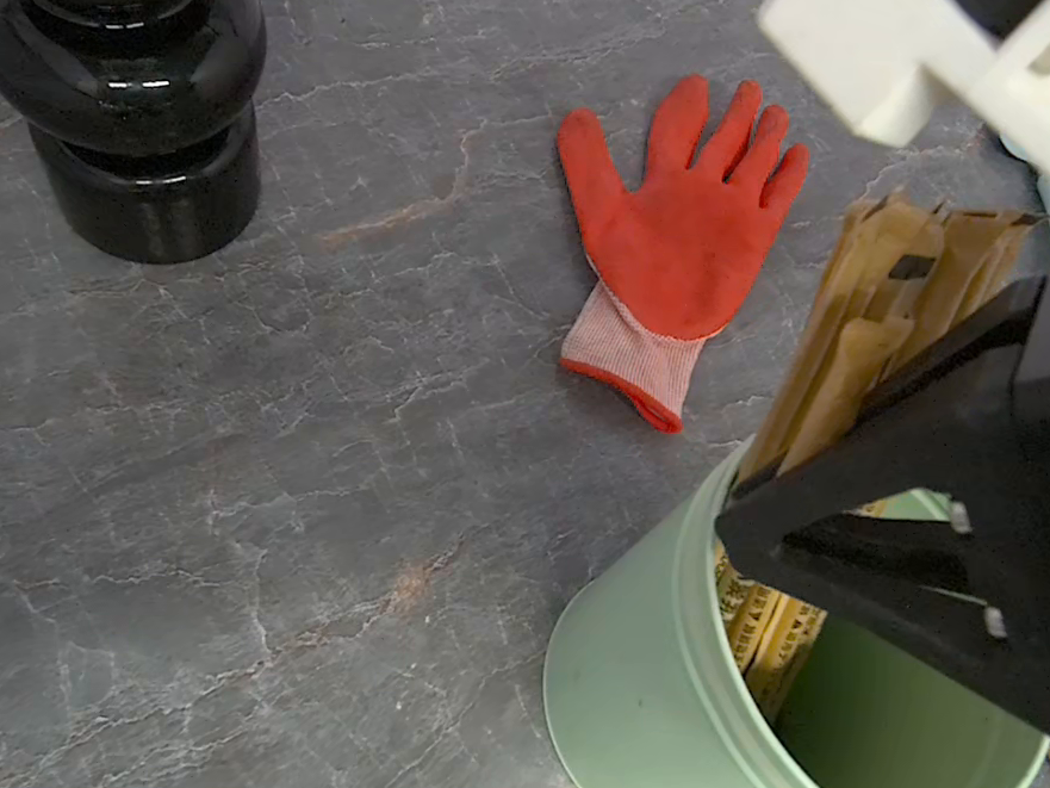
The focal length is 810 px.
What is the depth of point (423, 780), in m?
0.31
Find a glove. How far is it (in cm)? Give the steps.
Location: (672, 241)
Edge pixels: (569, 187), (754, 279)
Size in pixels = √((754 - 569)² + (279 - 187)²) = 207 px
Actual size ≈ 11.0 cm
Depth = focal length × actual size / size in pixels = 810 × 11.0 / 207 = 43.0 cm
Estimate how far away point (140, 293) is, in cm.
36.2
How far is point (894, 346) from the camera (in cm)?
17.5
